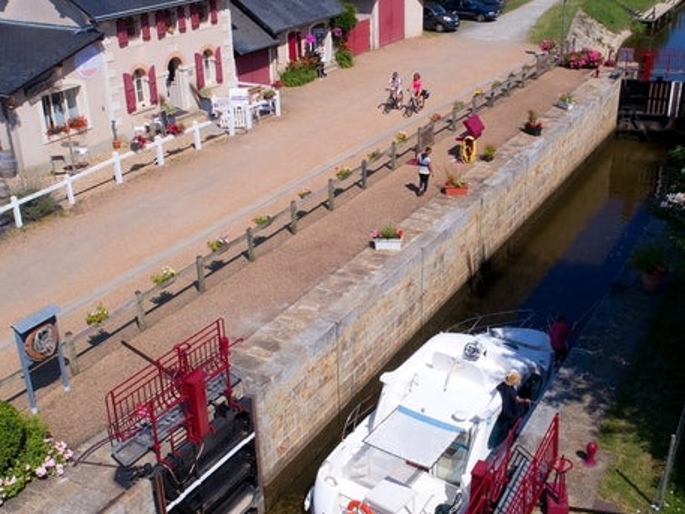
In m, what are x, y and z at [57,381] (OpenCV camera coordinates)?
(-4.67, 2.04, 13.54)

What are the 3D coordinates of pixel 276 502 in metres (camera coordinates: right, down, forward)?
(-1.15, 4.29, 14.45)

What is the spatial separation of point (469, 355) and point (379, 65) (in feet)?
74.3

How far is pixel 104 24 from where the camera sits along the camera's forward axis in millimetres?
24907

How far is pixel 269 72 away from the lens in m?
32.5

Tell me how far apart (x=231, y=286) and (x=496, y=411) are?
5955 mm

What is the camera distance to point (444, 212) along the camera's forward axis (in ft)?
66.5

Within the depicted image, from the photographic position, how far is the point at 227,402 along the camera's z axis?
1302 centimetres

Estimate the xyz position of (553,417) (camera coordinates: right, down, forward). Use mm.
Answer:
(3216, 2442, 12664)

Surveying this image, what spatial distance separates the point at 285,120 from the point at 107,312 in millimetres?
14293

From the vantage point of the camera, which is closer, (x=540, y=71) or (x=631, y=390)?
(x=631, y=390)

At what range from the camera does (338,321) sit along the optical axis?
15.4 meters

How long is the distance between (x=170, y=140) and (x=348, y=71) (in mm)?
12966

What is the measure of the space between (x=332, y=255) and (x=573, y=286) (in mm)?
7378

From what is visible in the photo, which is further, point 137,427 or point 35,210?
point 35,210

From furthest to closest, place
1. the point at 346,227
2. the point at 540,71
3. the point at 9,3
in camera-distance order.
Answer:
1. the point at 540,71
2. the point at 9,3
3. the point at 346,227

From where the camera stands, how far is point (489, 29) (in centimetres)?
4271

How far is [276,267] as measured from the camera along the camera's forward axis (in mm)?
17684

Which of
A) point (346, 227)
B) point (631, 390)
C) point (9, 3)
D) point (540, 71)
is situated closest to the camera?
point (631, 390)

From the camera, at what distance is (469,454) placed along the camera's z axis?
13313 mm

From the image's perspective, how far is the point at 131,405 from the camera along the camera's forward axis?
1285cm

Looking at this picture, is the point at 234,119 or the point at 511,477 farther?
the point at 234,119

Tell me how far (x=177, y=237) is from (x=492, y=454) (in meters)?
9.09
